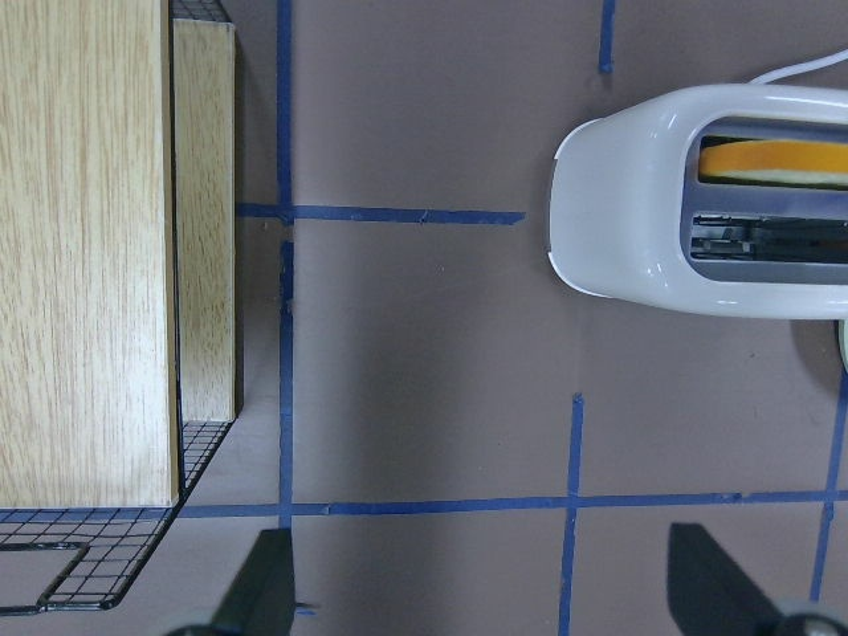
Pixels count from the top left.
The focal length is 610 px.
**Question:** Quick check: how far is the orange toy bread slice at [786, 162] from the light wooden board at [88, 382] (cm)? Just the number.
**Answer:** 37.5

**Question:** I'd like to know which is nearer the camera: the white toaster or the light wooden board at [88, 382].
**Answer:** light wooden board

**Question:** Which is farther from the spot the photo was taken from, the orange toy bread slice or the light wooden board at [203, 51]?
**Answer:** light wooden board

